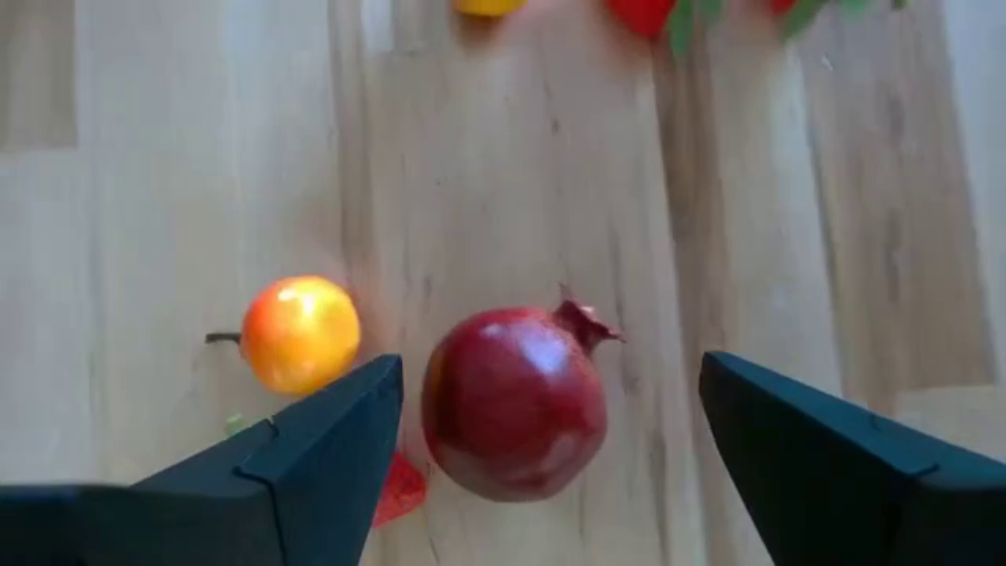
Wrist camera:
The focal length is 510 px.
Taking the dark red pomegranate-like fruit at 514,403 as the fixed target, in which direction, right or left, must the orange fruit at 299,334 travel within the frame?
A. right
B. left
A
Considering the gripper fingers open to 80 mm, is the dark red pomegranate-like fruit at 514,403 narrow enough to fit between them?
A. No
B. Yes
B
